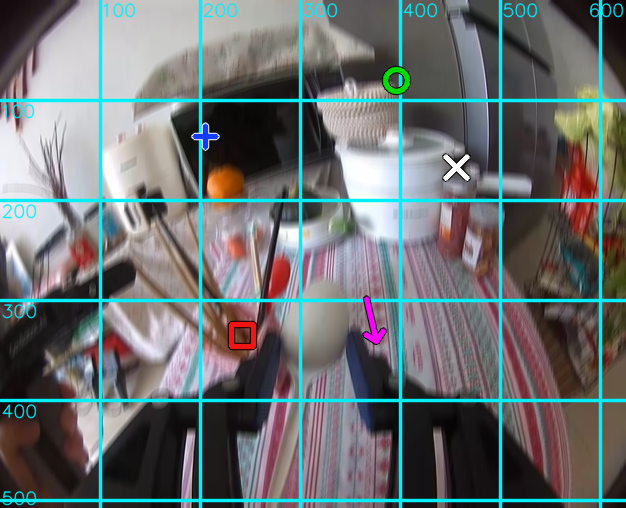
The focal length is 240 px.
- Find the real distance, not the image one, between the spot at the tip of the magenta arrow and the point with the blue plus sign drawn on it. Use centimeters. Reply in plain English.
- About 54.9 cm.
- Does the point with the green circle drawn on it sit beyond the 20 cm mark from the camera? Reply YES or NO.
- YES
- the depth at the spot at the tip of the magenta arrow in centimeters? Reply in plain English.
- Roughly 30.8 cm.
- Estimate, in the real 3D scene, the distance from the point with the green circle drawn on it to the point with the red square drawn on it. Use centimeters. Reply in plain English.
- Looks like 75.9 cm.
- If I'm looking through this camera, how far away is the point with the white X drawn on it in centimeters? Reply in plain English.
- It's 50.3 cm away.
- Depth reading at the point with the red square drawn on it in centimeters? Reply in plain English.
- 27.2 cm from the camera.
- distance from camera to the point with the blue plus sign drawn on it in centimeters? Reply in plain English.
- Looks like 45.0 cm.
